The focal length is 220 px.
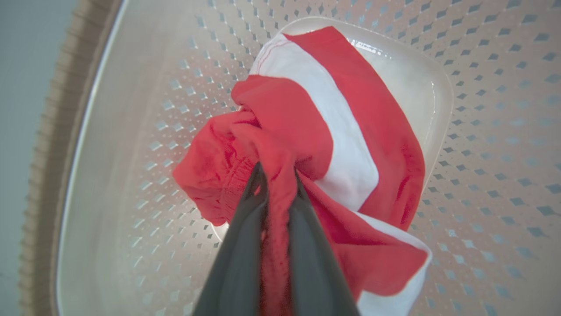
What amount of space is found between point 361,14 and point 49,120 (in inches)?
8.45

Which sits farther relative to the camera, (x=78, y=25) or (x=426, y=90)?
(x=426, y=90)

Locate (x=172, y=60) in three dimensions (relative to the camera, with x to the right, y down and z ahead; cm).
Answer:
(-6.7, -5.6, 13.0)

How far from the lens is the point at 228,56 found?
0.175 meters

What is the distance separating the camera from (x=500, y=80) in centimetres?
13.6

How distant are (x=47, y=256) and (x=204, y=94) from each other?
0.133m

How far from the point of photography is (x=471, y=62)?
15.5 cm

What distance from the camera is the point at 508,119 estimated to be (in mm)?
130

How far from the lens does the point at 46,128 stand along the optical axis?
8.5 cm

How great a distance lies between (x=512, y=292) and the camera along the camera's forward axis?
3.92 inches

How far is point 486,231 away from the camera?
0.125m

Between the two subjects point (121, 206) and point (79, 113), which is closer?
point (79, 113)

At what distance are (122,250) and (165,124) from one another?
0.086 m

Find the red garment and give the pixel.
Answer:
[350, 145]

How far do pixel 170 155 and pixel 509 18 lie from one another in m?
0.238

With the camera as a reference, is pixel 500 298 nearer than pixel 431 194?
Yes

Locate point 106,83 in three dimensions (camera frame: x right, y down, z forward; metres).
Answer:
(-0.082, -0.032, 0.099)

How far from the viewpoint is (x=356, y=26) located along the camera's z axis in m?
0.189
